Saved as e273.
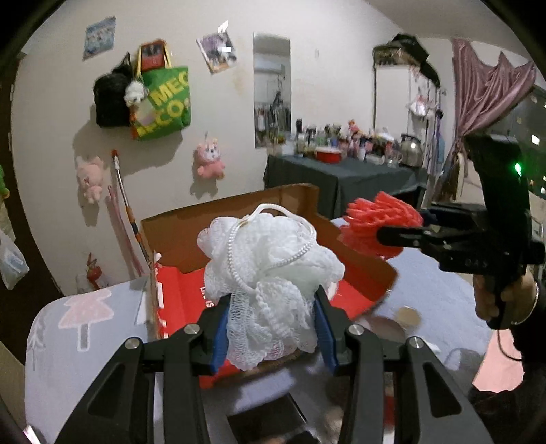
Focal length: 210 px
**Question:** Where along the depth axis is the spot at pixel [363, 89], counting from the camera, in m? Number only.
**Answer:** 1.500

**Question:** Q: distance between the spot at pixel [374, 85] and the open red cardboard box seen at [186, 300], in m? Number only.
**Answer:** 2.344

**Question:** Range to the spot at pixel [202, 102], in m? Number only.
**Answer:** 1.021

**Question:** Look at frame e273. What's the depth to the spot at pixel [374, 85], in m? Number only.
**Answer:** 1.526

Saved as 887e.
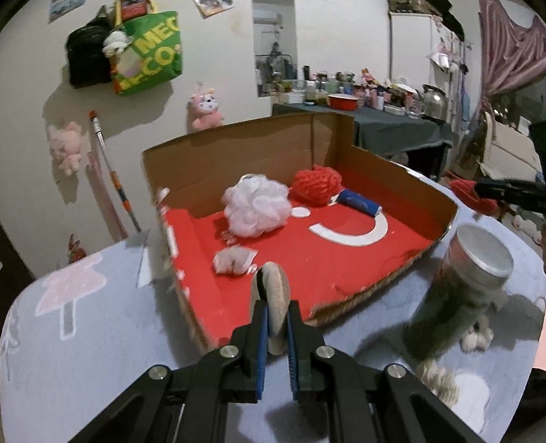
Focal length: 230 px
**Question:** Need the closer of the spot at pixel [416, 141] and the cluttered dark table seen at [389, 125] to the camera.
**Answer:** cluttered dark table seen at [389, 125]

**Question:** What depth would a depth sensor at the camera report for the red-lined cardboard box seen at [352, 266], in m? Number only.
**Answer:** 0.266

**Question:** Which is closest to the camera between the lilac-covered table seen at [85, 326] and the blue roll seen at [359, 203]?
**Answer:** lilac-covered table

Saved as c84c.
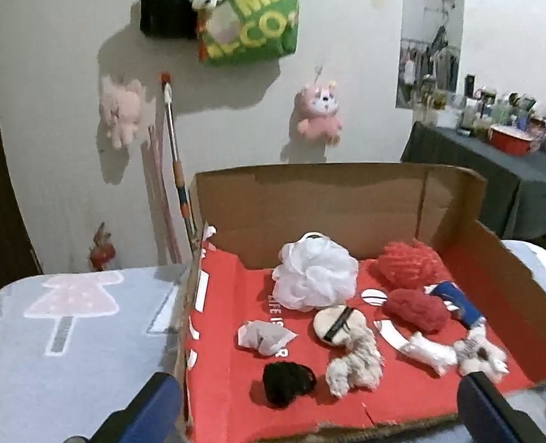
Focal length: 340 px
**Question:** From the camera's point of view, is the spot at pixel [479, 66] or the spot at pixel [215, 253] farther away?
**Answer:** spot at pixel [479, 66]

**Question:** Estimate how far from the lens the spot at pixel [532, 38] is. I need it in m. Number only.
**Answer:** 1.119

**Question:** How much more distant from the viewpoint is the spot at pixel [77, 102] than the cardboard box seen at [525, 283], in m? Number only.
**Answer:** 0.876

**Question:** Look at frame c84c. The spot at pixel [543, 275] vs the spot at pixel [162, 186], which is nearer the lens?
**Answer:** spot at pixel [543, 275]

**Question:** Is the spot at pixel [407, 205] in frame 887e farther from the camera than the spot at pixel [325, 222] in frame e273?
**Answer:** No

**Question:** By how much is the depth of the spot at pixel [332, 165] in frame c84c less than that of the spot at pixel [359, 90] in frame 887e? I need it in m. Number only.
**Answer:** 0.793

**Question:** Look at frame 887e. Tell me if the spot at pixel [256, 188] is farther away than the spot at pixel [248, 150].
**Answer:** No

